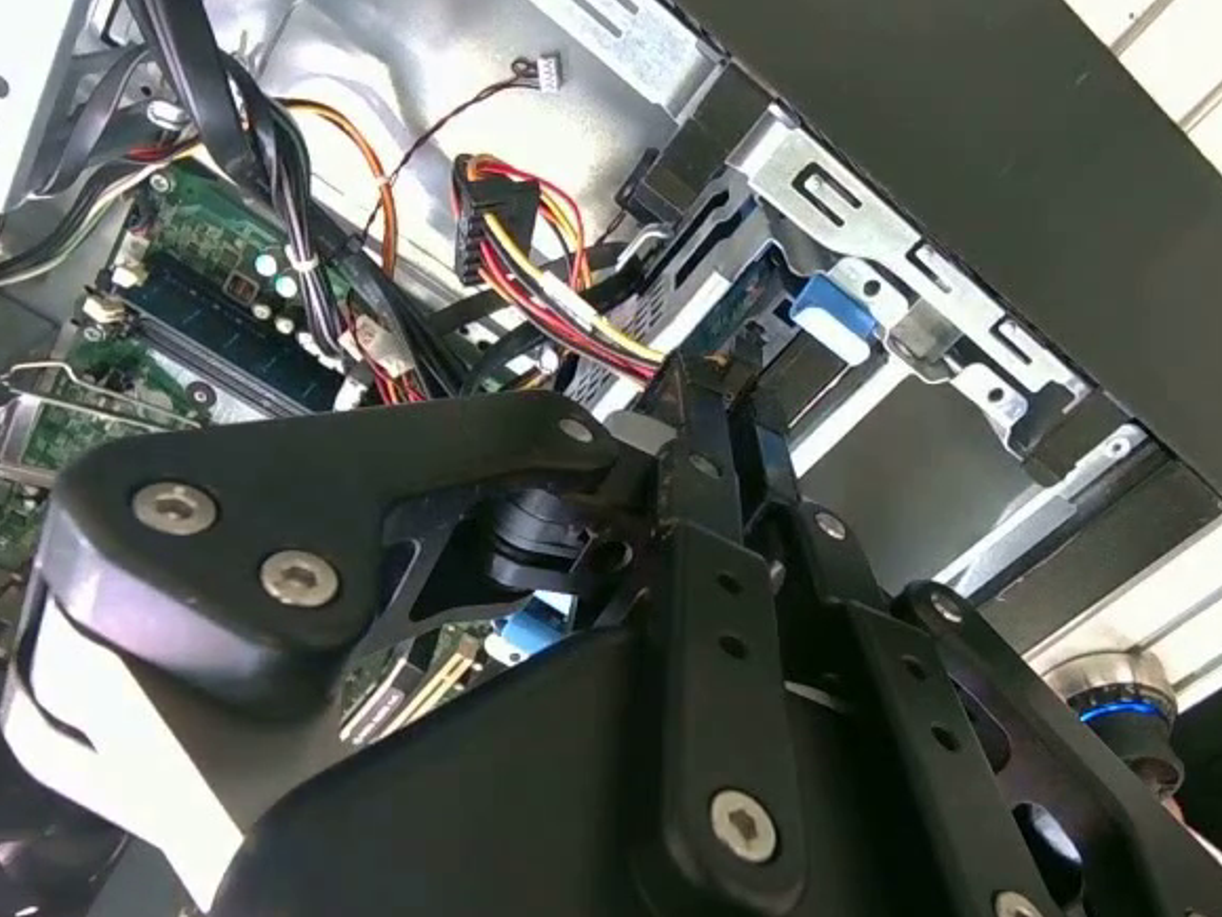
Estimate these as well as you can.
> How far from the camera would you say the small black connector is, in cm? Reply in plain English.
Its depth is about 16.7 centimetres.
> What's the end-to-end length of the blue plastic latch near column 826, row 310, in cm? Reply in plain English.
It's about 1.6 centimetres long.
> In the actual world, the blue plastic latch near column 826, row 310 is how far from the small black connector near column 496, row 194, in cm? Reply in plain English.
~7.0 centimetres
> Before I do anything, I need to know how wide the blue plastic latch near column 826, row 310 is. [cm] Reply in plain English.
That'd be about 1.0 centimetres.
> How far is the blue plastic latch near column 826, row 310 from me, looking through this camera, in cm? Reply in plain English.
15.7 centimetres.
